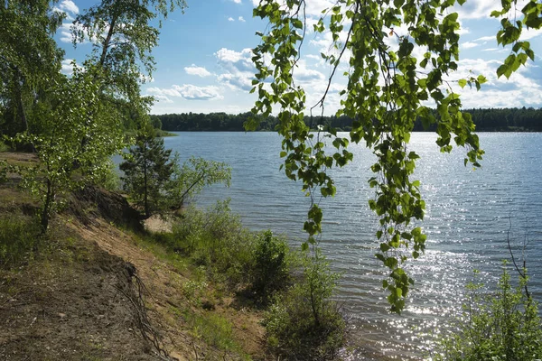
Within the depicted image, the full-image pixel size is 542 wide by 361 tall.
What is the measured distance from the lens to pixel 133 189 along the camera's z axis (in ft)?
58.9

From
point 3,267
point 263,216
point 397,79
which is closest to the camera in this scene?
point 397,79

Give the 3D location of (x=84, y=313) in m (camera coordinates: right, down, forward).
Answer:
(-2.88, 2.06, 6.01)

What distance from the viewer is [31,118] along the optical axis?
8.26 meters

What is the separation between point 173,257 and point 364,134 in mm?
13153

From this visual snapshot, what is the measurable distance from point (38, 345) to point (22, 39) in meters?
10.3

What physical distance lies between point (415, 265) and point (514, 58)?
52.0 ft

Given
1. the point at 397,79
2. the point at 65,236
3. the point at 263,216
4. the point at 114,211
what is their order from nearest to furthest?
the point at 397,79 → the point at 65,236 → the point at 114,211 → the point at 263,216

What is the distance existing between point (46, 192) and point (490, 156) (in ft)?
223

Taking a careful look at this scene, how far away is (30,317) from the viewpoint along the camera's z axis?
5484mm

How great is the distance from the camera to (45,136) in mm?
7590

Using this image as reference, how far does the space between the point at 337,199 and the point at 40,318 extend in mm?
25263

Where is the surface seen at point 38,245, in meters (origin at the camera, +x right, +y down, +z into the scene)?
(-4.42, 1.23, 7.40)

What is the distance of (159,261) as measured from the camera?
12859mm

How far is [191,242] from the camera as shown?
16.0 meters

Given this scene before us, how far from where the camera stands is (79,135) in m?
7.89

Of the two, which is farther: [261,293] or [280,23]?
[261,293]

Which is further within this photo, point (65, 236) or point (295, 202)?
point (295, 202)

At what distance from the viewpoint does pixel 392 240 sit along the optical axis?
2.34m

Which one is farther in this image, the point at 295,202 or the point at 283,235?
the point at 295,202

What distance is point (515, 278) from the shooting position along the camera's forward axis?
579 inches

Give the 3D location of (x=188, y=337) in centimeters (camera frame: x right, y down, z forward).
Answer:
(-165, 312, 776)

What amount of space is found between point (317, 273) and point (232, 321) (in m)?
2.71
